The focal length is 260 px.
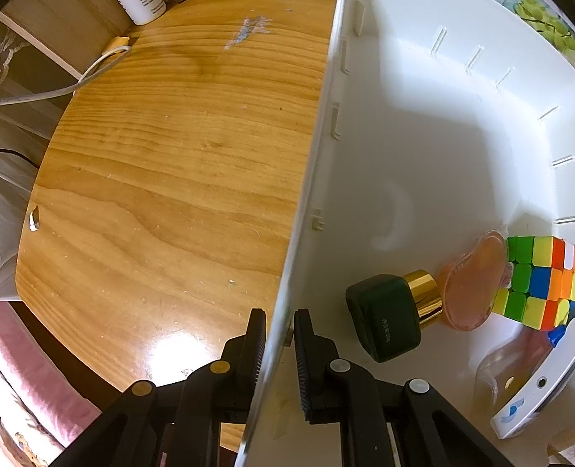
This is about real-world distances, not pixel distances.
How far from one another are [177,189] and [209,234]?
40 mm

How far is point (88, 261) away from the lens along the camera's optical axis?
0.524 feet

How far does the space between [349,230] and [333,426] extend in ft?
0.421

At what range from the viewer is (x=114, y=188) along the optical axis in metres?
0.164

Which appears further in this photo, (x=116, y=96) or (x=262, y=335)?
(x=116, y=96)

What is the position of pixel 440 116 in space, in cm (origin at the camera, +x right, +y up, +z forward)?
(11.3, 8.9, 15.2)

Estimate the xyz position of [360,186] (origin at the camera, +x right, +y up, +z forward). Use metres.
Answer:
(0.044, 0.029, 0.150)

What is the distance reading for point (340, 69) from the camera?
15.5cm

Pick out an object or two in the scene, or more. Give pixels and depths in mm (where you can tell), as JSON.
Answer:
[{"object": "pink disc", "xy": [472, 284], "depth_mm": 125}, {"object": "bench", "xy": [177, 173], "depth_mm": 162}, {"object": "dark green bottle", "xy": [386, 315], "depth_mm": 106}, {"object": "colour cube", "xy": [545, 282]}, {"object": "white bin", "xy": [424, 148], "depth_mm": 150}]

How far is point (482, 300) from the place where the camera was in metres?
0.123

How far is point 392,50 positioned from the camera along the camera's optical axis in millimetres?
159

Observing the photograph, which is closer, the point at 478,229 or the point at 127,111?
the point at 478,229

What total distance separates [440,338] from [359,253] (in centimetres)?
8.1

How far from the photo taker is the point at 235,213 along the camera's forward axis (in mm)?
157

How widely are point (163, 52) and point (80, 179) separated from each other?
141 millimetres

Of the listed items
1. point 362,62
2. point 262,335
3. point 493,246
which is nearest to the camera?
point 262,335

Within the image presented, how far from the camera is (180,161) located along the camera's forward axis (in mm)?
163

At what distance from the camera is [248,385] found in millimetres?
69
